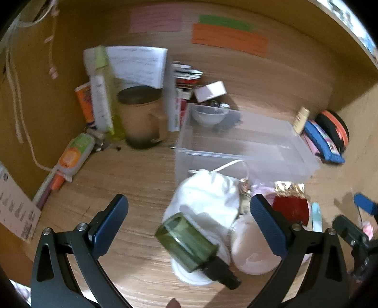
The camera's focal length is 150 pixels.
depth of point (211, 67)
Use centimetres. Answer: 34.8 centimetres, roughly.
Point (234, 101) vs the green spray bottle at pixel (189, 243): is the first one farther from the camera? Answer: yes
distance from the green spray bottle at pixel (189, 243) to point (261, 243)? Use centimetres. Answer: That's roughly 6.5 centimetres.
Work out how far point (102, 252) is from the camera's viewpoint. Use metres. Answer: Its depth is about 0.057 metres.
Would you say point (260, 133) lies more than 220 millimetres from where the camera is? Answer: yes
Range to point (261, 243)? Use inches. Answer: That's 4.0 inches.
